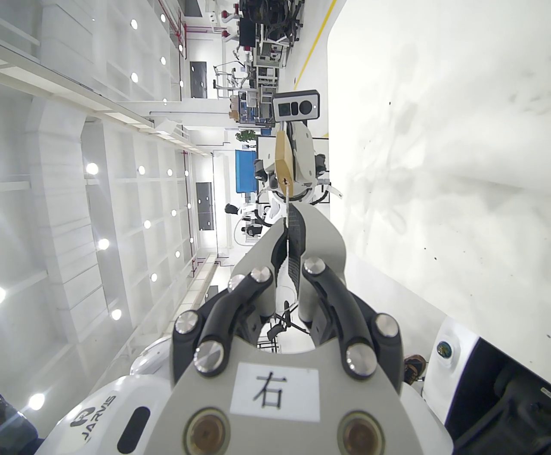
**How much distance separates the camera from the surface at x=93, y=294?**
approximately 3.17 meters

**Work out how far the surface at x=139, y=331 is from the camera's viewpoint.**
approximately 4.07 meters

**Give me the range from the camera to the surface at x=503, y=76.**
approximately 0.17 meters

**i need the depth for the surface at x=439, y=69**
approximately 0.24 meters

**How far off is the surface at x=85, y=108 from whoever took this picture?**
approximately 2.95 meters

